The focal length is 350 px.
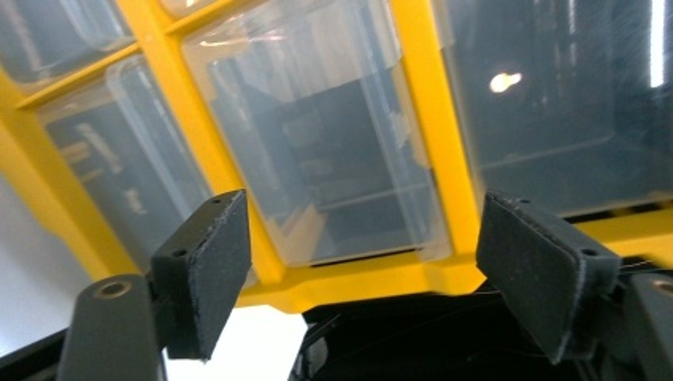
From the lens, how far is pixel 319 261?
166mm

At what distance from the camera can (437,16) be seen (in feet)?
0.37

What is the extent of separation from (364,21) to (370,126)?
0.125ft

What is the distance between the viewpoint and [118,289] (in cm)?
6.4

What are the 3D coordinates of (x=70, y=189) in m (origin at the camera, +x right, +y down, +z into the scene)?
(-0.137, 0.000, 0.177)

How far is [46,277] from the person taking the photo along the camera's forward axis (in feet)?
0.59

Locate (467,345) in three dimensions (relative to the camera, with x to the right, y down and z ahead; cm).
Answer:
(40.7, 47.9, 106.0)

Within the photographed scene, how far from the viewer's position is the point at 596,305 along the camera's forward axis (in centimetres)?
6.6

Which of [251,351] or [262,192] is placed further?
[251,351]

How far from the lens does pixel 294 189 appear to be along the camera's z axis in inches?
6.03

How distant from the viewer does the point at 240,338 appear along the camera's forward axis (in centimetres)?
30.6

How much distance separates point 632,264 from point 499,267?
0.07 metres

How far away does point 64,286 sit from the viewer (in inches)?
7.35

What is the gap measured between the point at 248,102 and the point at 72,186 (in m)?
0.11

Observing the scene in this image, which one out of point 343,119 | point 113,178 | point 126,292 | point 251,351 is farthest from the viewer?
point 251,351

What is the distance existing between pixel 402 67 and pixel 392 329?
1.20 meters

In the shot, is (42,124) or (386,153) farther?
(42,124)

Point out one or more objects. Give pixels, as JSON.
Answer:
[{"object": "clear drawer", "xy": [318, 150]}]
